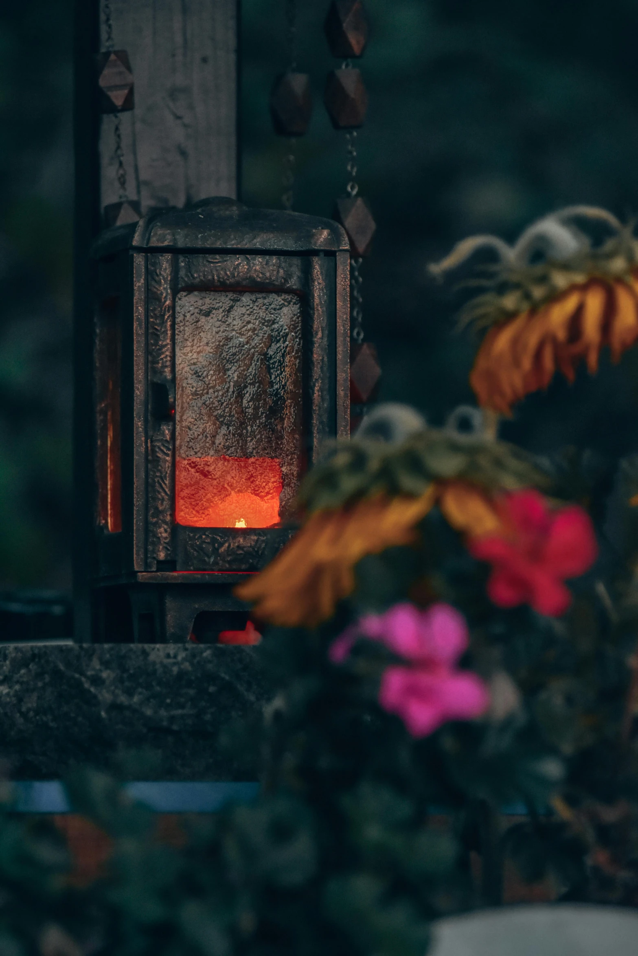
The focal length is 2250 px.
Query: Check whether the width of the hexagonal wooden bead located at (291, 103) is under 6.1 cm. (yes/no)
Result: yes
